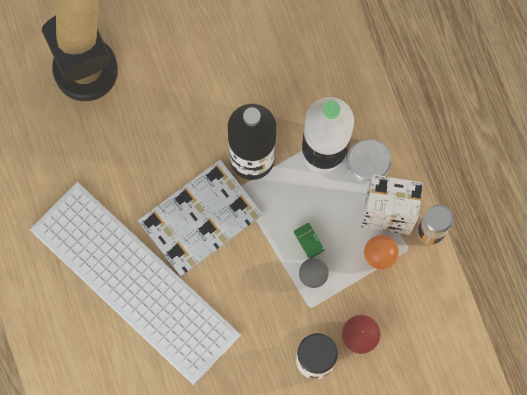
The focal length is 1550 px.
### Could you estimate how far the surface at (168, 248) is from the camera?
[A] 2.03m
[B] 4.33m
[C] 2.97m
[C]

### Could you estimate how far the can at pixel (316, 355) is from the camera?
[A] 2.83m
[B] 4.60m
[A]

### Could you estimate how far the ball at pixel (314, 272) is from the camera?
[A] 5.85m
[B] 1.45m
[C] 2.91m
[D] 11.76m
[C]

